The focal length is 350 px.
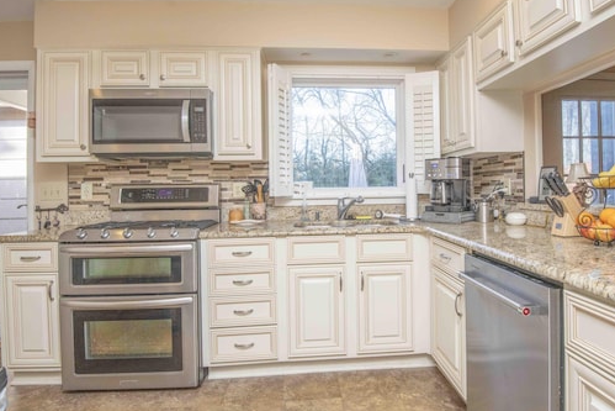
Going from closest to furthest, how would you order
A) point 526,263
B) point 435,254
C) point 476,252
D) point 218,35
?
point 526,263 < point 476,252 < point 435,254 < point 218,35

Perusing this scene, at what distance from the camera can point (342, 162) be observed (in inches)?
114

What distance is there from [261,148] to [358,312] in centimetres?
130

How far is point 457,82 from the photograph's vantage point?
7.76 feet

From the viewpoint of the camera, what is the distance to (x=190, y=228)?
219cm

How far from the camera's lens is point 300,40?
2.50 m

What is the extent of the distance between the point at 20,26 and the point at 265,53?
1.91m

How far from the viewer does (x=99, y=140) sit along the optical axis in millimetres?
2434

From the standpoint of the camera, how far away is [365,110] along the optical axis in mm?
2900

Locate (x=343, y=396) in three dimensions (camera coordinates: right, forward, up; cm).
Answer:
(21, 202, -106)

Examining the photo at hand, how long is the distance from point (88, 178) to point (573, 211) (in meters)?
3.15

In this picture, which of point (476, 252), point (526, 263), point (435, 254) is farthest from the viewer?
point (435, 254)

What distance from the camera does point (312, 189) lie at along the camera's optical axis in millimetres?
2862

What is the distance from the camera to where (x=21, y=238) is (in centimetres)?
227

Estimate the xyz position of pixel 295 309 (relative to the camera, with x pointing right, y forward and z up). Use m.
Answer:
(-0.07, 2.24, -0.63)

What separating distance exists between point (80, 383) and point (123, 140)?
58.0 inches

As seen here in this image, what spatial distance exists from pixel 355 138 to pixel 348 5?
998 mm

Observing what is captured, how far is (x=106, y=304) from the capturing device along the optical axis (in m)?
2.18

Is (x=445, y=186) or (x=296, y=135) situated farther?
(x=296, y=135)

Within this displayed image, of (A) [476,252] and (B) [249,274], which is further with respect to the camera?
(B) [249,274]

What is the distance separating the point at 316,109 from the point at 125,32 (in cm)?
145

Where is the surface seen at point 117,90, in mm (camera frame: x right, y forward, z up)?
(-1246, 2419, 766)
